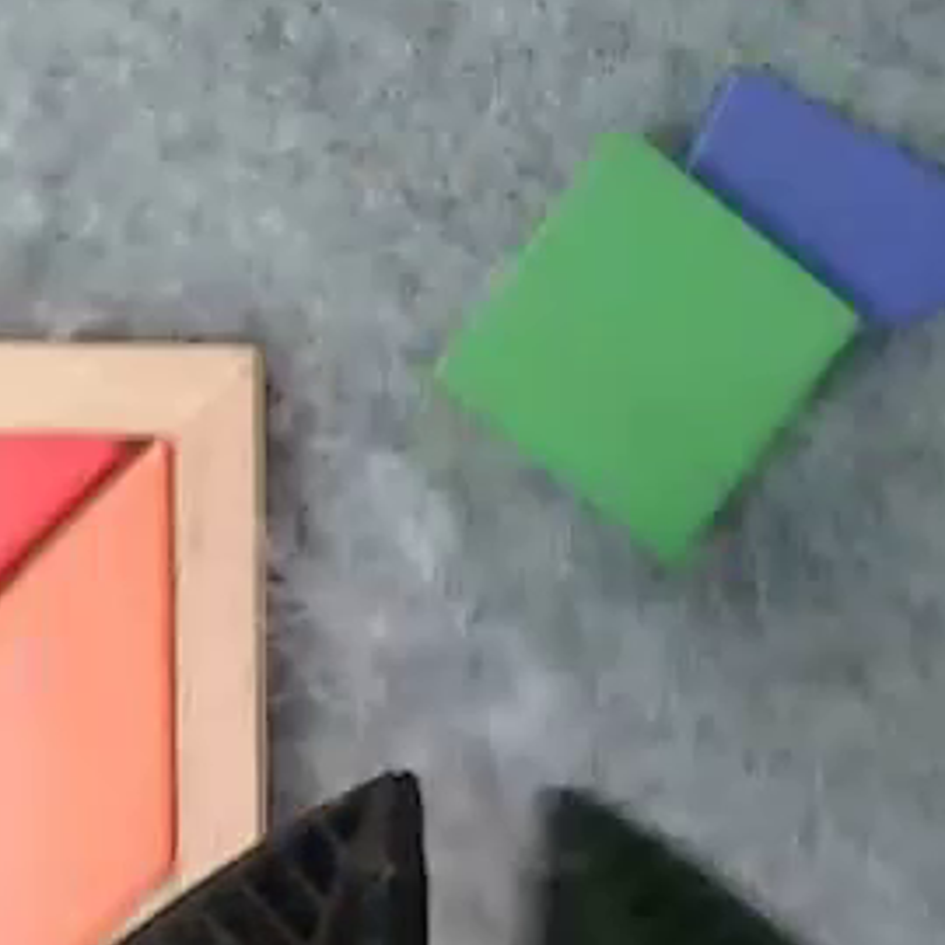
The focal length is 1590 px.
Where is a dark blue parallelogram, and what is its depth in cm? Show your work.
Location: (869, 201)
Edges: (832, 286), (909, 149)
Size in the image = √((909 − 832)² + (286 − 149)²) = 157 px
True size ≈ 1.9 cm
Distance from the camera = focal length × true size ÷ size in the image = 1590 × 1.9 ÷ 157 = 19.2 cm
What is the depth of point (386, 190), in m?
0.192
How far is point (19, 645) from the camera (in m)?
0.182
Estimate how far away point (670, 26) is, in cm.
19.4
